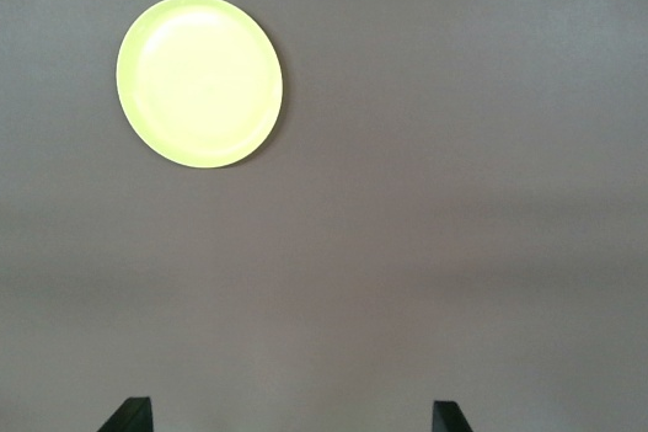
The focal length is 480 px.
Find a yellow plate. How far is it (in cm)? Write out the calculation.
Position in the image: (198, 72)
Opposite edges: (117, 81), (282, 81)
Size in pixels = 282 - 117 = 165 px
Actual size ≈ 18.6 cm
Depth = focal length × actual size / size in pixels = 480 × 18.6 / 165 = 54.1 cm
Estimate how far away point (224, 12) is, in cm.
52.0
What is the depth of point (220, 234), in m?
0.61
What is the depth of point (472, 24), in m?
0.53
